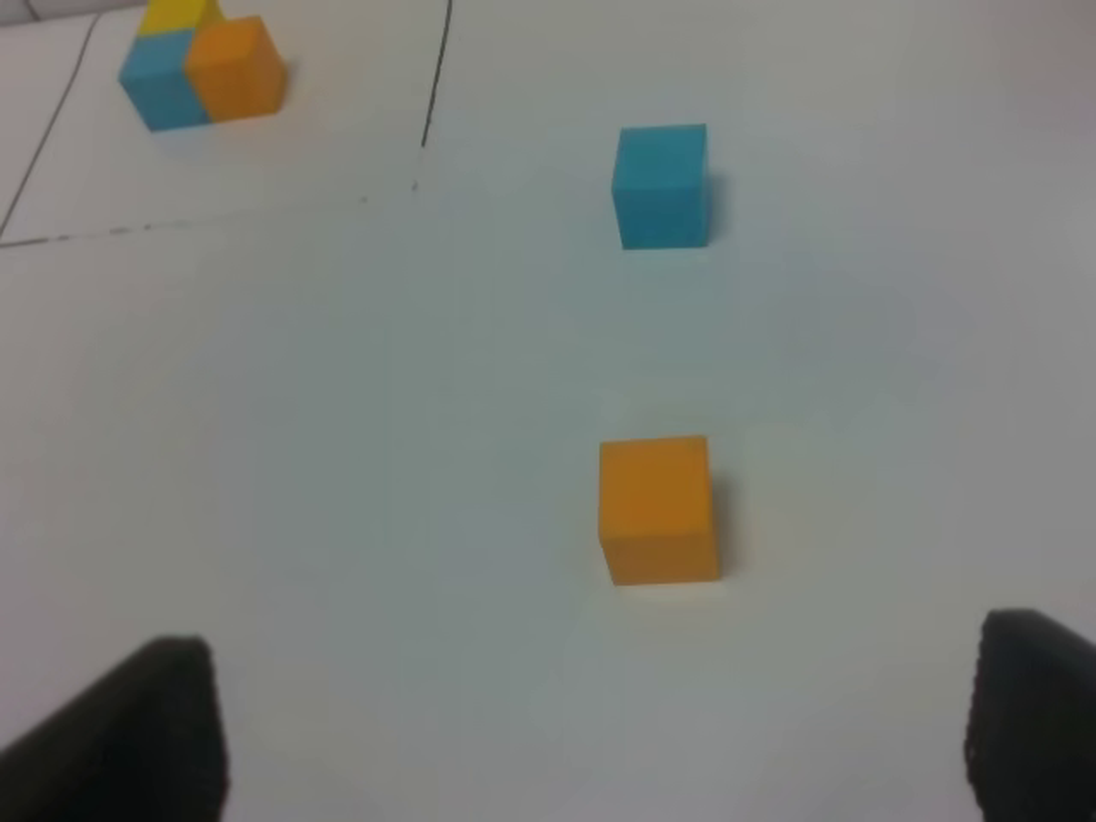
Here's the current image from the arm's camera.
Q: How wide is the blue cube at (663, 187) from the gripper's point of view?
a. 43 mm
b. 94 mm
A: a
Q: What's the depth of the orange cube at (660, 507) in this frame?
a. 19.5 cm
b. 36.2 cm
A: b
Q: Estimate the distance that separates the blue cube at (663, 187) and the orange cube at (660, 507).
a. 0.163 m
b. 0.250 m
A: a
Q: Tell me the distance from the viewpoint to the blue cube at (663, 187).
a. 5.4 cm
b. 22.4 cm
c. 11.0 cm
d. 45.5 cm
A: d
